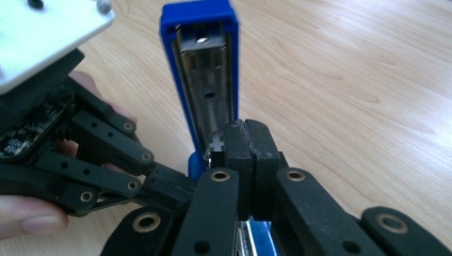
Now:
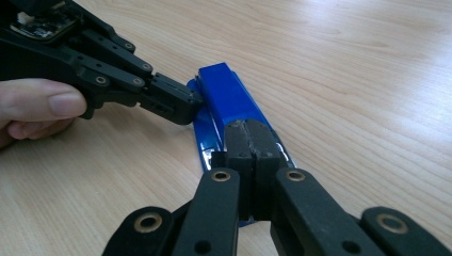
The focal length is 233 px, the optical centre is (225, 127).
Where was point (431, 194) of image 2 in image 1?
out of view
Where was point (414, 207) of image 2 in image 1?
out of view
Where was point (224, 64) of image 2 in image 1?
hidden
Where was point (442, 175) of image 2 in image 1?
out of view
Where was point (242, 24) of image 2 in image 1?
[266, 67]
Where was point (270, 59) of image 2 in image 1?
[290, 128]
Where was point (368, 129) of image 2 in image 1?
out of view
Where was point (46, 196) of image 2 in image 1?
out of view
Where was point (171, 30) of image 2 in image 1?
hidden
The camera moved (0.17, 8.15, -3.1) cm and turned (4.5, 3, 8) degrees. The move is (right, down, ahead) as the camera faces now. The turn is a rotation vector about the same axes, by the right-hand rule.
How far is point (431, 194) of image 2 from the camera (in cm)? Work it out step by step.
Match in image 1: out of view, so can't triangulate
Estimated depth: about 14.0 cm
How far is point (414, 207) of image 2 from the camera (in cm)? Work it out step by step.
Match in image 1: out of view, so can't triangulate
Estimated depth: about 13.6 cm
